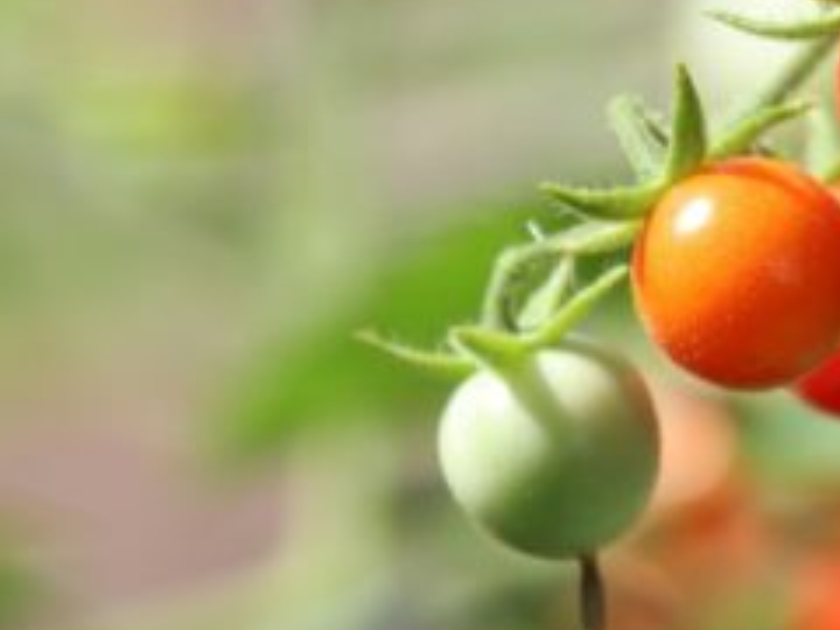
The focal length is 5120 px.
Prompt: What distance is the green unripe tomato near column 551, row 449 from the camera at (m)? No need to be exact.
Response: 0.45

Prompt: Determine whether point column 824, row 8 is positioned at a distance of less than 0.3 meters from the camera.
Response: nope

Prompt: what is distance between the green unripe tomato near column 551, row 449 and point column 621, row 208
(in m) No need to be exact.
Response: 0.02

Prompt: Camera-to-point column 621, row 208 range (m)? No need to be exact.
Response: 0.45

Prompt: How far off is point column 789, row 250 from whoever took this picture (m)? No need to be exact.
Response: 0.45

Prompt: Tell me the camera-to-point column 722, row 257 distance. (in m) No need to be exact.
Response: 0.44

